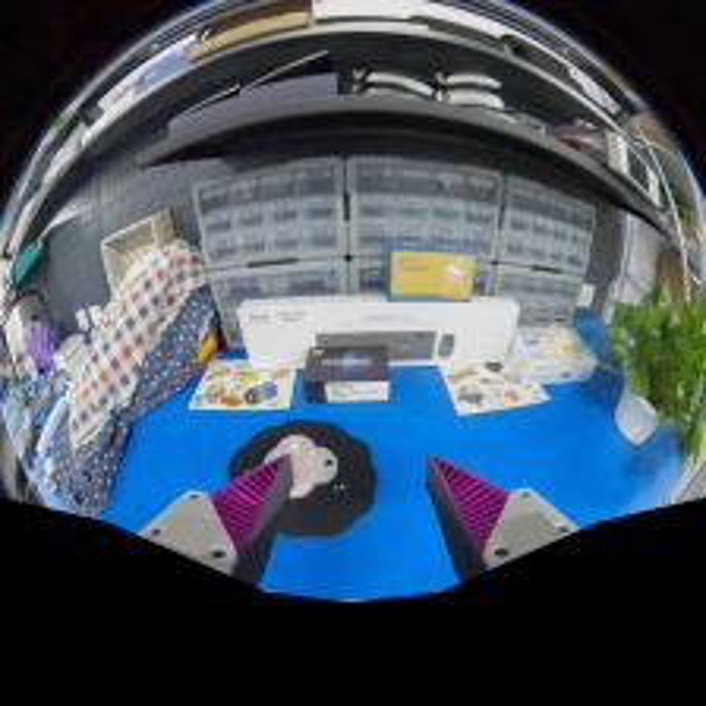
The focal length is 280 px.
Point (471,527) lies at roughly 0.079 meters from the camera.
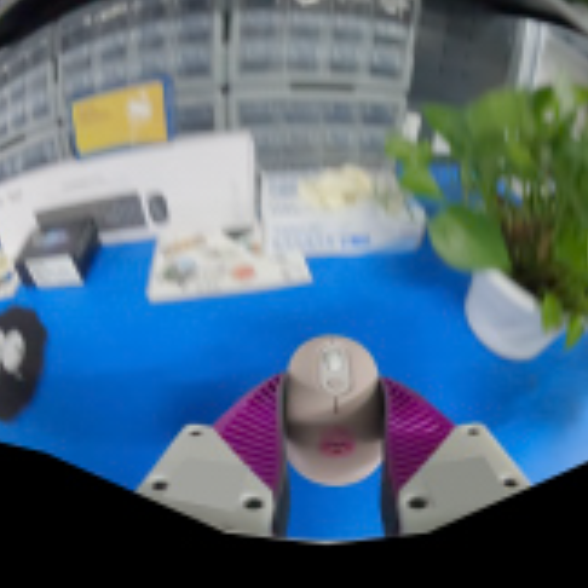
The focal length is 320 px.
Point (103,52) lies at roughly 0.288 meters from the camera.
